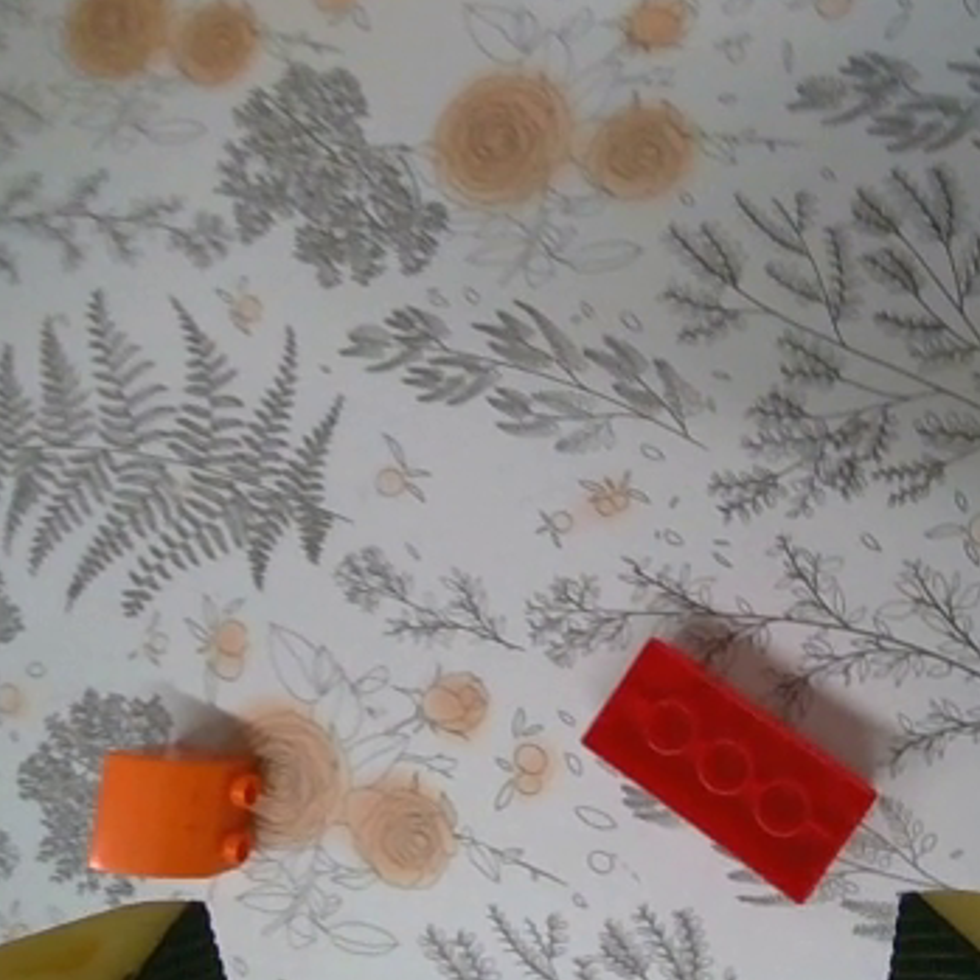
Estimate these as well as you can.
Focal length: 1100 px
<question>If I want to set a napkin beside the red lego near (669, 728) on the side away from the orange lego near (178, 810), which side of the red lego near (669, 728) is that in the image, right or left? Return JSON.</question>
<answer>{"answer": "right"}</answer>
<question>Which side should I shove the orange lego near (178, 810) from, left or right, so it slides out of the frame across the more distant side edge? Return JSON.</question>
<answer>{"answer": "left"}</answer>
